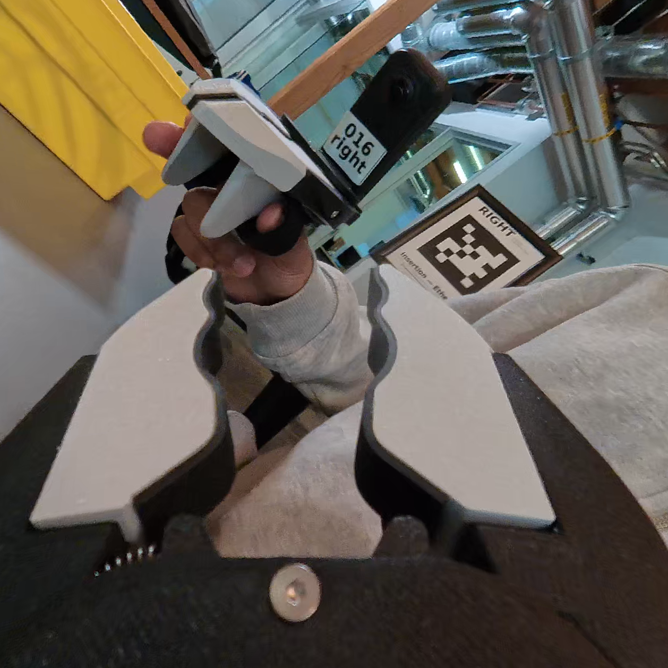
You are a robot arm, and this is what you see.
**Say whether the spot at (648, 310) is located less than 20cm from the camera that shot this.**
Nope

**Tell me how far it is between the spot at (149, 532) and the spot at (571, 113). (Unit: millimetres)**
3334mm

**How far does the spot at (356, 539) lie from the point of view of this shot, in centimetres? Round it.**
25cm

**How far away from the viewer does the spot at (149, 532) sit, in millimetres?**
66mm

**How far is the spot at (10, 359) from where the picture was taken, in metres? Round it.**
0.16m

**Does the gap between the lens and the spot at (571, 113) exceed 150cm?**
Yep

